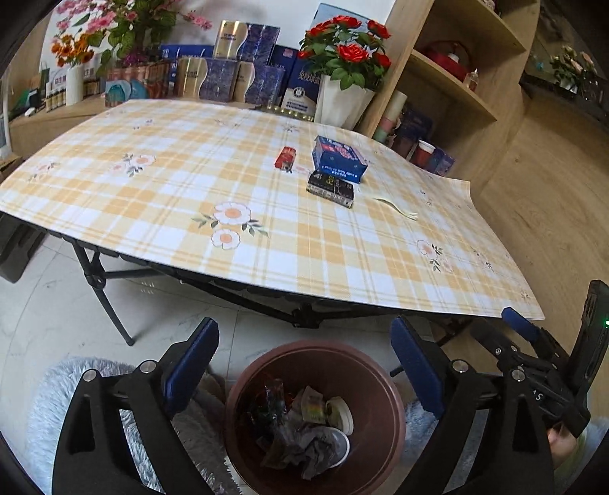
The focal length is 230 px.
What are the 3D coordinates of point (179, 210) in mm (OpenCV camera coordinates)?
(-124, -43, 211)

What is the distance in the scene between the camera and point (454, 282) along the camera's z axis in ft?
0.920

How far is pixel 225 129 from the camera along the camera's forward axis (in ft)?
1.316

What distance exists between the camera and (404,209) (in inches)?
14.96

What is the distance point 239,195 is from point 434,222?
1.167 ft

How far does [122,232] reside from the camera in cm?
16.9

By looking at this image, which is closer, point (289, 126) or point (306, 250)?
point (306, 250)

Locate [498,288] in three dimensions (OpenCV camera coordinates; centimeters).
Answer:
(36.8, 6.7, 32.4)

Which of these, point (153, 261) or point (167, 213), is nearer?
point (153, 261)

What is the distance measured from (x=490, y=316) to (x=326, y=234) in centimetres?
27.7

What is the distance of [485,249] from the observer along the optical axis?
0.425 metres

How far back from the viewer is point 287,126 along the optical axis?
52.5cm

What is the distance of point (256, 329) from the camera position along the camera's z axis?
67.6cm

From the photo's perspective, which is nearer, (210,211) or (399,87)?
(210,211)

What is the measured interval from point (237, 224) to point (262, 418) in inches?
12.90

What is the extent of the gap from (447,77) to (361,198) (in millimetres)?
584

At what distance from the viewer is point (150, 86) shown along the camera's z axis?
19.78 inches

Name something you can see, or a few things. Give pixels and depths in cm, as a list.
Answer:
- trash bin [384, 381]: 31.5 cm
- plastic fork [396, 208]: 37.1 cm
